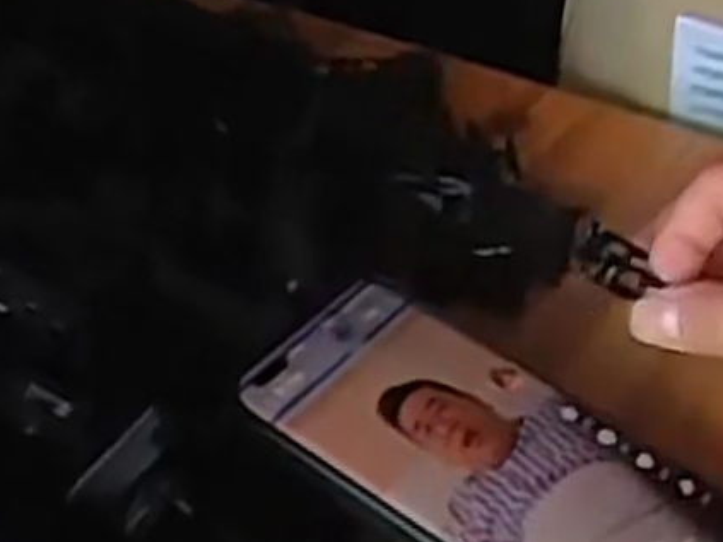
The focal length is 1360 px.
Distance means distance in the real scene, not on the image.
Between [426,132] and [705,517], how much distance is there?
237 mm

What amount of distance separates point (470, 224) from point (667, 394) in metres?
0.101

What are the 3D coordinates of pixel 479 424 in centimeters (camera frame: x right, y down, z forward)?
(3.5, 4.6, 40.2)

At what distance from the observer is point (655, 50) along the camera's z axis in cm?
64.5

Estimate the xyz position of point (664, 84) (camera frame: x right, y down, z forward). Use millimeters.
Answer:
(144, -89, 648)

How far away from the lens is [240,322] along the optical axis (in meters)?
0.399

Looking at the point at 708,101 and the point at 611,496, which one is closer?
the point at 611,496

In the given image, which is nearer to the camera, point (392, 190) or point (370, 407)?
point (370, 407)

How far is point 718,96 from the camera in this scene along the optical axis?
0.631 m

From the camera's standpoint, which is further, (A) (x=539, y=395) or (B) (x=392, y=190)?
(B) (x=392, y=190)

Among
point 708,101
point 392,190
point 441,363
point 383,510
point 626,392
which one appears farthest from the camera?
point 708,101

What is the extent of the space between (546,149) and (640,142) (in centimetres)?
4.1

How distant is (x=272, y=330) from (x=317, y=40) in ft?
0.886

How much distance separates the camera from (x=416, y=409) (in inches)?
15.85

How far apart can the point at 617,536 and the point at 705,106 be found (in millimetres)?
312

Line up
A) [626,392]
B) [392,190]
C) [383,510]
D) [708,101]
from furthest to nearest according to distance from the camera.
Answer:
[708,101] → [392,190] → [626,392] → [383,510]

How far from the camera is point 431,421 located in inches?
15.75

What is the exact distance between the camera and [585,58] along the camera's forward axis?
0.711 meters

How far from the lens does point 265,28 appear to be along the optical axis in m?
0.612

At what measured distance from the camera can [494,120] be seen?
602 millimetres

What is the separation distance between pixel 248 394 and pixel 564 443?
9.6 cm

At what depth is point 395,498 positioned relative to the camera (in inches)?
14.82

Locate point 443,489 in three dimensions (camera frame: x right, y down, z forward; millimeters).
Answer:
(23, 62, 382)
